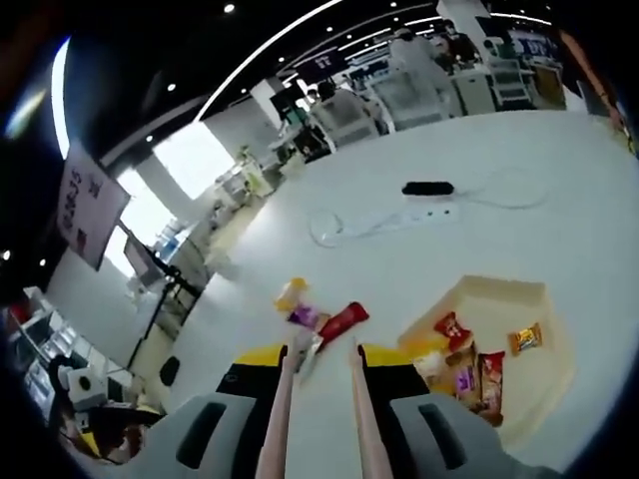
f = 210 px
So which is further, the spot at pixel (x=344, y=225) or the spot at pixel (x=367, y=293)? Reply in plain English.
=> Comparing the spot at pixel (x=367, y=293) and the spot at pixel (x=344, y=225), the more distant object is the spot at pixel (x=344, y=225).
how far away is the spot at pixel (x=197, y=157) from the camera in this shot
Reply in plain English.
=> The spot at pixel (x=197, y=157) has a depth from the camera of 4.07 m.
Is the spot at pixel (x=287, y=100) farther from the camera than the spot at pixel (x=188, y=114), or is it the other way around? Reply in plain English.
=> Ranking the spot at pixel (x=287, y=100) and the spot at pixel (x=188, y=114) by depth, the farther comes out as the spot at pixel (x=188, y=114).
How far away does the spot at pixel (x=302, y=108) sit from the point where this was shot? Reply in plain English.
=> The distance from the camera to the spot at pixel (x=302, y=108) is 3.27 m.
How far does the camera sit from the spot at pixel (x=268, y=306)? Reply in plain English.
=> The spot at pixel (x=268, y=306) has a depth from the camera of 0.42 m.
